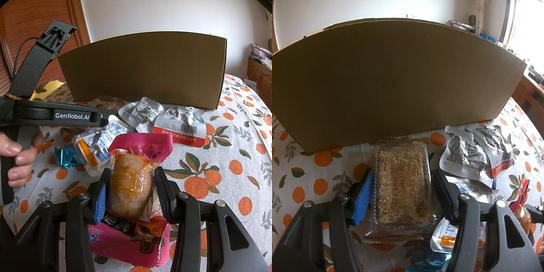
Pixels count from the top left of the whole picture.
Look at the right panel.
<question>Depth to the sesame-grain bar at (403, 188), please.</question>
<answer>0.100 metres</answer>
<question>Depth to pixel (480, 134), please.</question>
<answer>0.154 metres</answer>
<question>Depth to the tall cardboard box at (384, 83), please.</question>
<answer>0.088 metres</answer>
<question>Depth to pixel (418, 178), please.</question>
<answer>0.106 metres</answer>
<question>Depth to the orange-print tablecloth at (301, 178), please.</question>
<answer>0.105 metres</answer>
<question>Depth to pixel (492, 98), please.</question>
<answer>0.142 metres</answer>
